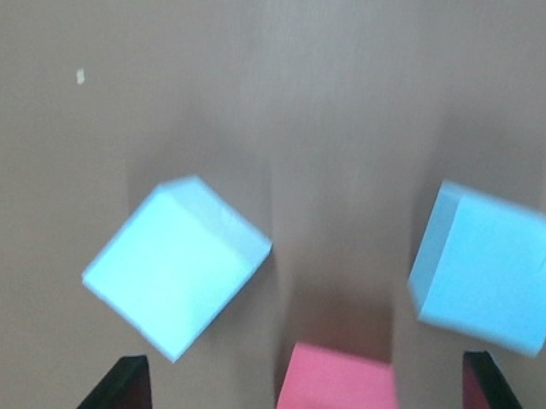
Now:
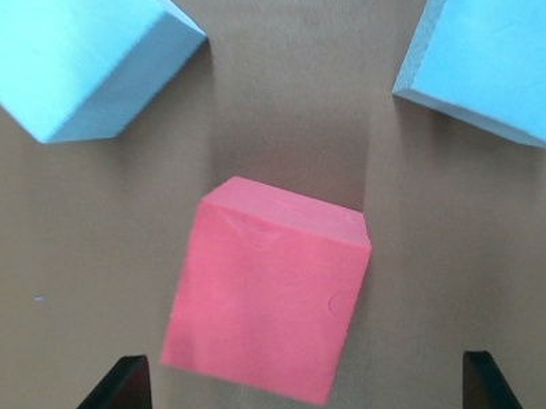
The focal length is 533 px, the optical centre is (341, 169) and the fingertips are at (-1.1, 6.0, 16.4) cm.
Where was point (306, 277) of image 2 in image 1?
out of view
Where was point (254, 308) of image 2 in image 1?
out of view
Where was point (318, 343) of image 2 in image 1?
out of view
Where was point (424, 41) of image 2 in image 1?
[429, 273]
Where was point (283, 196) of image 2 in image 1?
[333, 364]
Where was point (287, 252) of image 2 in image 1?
out of view
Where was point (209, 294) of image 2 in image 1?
out of view
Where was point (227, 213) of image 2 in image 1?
[299, 401]
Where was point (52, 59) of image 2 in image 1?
[181, 306]
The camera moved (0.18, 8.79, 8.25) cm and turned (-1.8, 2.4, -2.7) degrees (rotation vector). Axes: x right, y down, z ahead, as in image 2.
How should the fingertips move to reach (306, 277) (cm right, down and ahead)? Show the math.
Match in image 1: out of view, so can't triangulate
Depth ≈ 17.9 cm
Right of the camera = (x - centre x) * depth / focal length = (306 - 341) * 17.9 / 533 = -1.2 cm
Down from the camera = (y - centre y) * depth / focal length = (277 - 169) * 17.9 / 533 = 3.6 cm
Offset = (right, down, depth) - fingertips = (-1.2, 3.6, 17.9) - (-1.1, 6.0, 16.4) = (-0.1, -2.4, 1.5) cm
If I closed now, would that point be between the fingertips? no
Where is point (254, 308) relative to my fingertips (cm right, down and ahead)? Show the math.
Match in image 1: out of view, so can't triangulate
Depth ≈ 17.9 cm
Right of the camera = (x - centre x) * depth / focal length = (254 - 341) * 17.9 / 533 = -2.9 cm
Down from the camera = (y - centre y) * depth / focal length = (308 - 169) * 17.9 / 533 = 4.7 cm
Offset = (right, down, depth) - fingertips = (-2.9, 4.7, 17.9) - (-1.1, 6.0, 16.4) = (-1.8, -1.3, 1.5) cm
If I closed now, would that point be between the fingertips? no
